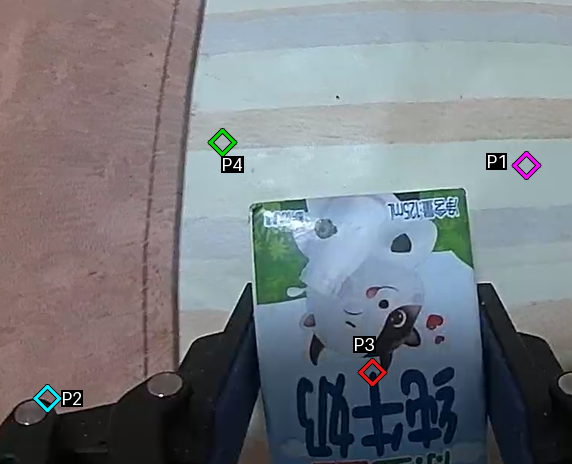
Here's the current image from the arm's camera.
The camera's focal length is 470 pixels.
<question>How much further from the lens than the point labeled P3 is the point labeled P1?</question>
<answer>Around 4.0 centimeters</answer>
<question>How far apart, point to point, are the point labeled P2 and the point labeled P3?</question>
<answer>Around 12.5 centimeters</answer>
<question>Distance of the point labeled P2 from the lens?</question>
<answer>Around 15.0 centimeters</answer>
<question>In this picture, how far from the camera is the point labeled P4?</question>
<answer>Around 15.2 centimeters</answer>
